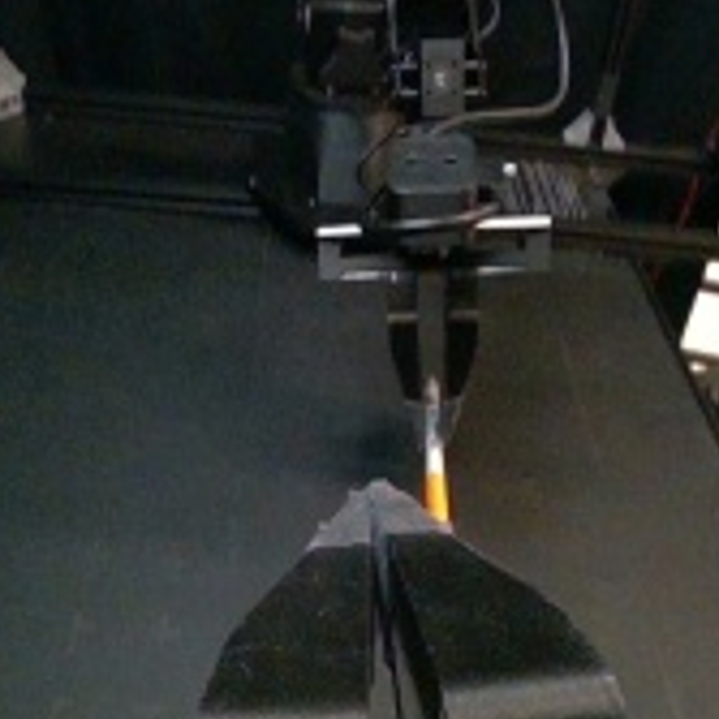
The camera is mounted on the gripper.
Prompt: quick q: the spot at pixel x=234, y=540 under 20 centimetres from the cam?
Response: no

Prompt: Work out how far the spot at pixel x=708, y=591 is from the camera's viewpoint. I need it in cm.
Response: 46.4 centimetres

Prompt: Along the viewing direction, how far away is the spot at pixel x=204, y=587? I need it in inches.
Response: 16.6 inches

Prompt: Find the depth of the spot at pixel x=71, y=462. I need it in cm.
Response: 47.5 centimetres

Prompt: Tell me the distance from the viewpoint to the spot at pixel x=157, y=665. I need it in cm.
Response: 38.5 centimetres

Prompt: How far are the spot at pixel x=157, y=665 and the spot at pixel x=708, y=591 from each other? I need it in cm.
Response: 37.1 centimetres

